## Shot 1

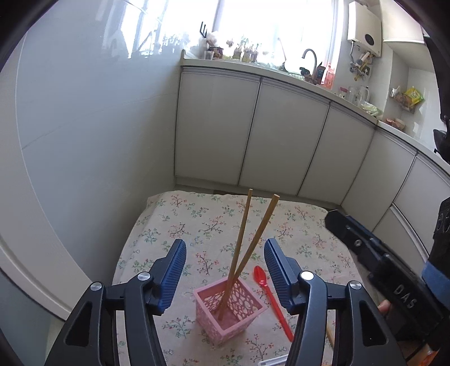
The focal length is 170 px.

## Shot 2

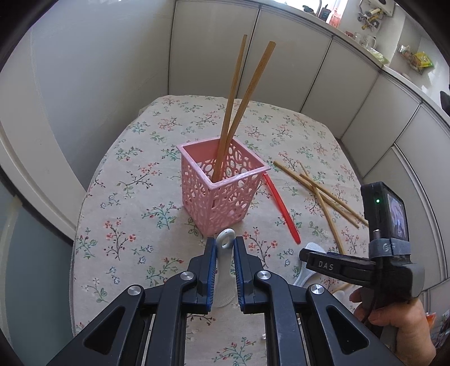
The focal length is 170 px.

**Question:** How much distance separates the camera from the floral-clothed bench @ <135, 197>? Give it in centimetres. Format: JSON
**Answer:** {"estimate_cm": 24.2}

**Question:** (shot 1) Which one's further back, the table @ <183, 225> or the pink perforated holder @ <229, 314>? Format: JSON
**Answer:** {"estimate": "table"}

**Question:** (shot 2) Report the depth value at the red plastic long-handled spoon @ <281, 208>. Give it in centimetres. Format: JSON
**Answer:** {"estimate_cm": 28.2}

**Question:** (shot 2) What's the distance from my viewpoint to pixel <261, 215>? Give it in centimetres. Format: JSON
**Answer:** {"estimate_cm": 26.8}

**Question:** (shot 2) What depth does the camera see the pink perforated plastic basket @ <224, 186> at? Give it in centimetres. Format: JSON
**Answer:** {"estimate_cm": 16.2}

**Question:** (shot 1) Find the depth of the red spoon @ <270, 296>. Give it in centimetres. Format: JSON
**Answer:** {"estimate_cm": 31.0}

